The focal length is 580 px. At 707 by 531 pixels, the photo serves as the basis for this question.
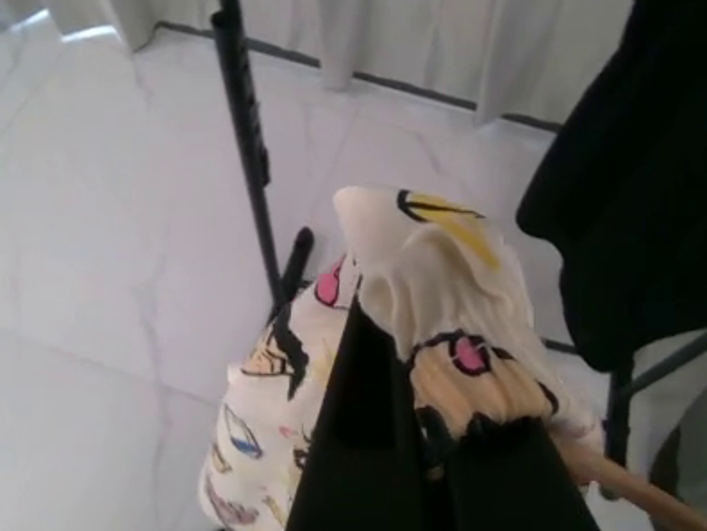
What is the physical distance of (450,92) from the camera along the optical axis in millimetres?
1496

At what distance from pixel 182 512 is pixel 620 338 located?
0.807m

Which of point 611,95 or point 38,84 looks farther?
point 38,84

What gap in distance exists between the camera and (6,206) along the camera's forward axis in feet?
4.361

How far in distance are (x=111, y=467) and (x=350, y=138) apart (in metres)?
0.916

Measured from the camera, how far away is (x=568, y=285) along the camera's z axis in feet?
2.786

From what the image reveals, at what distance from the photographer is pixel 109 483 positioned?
1.064 m

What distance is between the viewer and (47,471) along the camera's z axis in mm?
1070

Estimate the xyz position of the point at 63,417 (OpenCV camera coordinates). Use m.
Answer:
(-0.566, 0.297, 1.119)

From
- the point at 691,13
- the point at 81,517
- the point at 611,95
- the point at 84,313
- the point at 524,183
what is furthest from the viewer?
the point at 524,183

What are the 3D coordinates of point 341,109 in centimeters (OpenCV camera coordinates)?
(-2.9, -39.9, 150.3)

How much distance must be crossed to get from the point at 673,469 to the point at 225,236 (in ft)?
3.264

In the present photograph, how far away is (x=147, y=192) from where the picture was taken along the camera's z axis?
53.66 inches

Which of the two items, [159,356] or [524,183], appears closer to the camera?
[159,356]

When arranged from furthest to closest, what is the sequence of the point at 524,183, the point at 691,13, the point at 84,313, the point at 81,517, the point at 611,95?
the point at 524,183
the point at 84,313
the point at 81,517
the point at 611,95
the point at 691,13

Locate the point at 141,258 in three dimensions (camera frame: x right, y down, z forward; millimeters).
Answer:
(-467, -15, 1283)

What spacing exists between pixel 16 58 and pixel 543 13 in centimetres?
132.2

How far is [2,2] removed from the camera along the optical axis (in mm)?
1494

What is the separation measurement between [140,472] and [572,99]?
1.272 m

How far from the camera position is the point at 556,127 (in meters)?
1.484

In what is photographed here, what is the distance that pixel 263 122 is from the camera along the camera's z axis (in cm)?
147.0

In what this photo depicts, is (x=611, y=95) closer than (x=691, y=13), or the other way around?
(x=691, y=13)

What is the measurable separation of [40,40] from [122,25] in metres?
0.253
